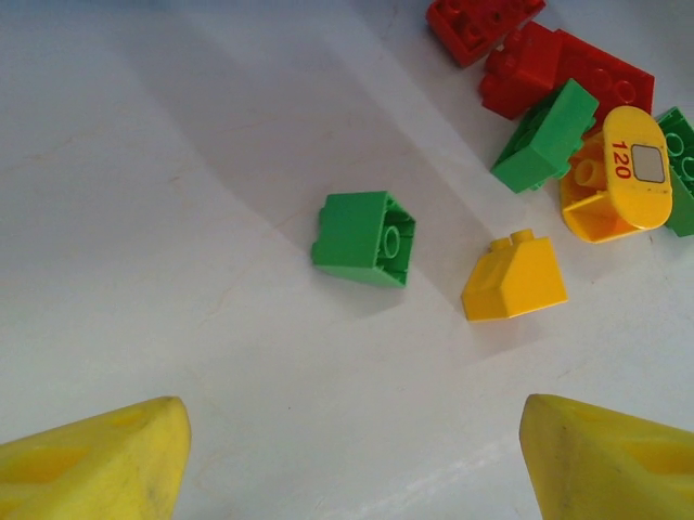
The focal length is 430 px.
which way does the loose green brick at (363,238) need to move to get to the yellow wedge? left or right?
right

Would a 5 in advance of the gripper push its fingertips past the spot where they're even with the yellow wedge?
yes

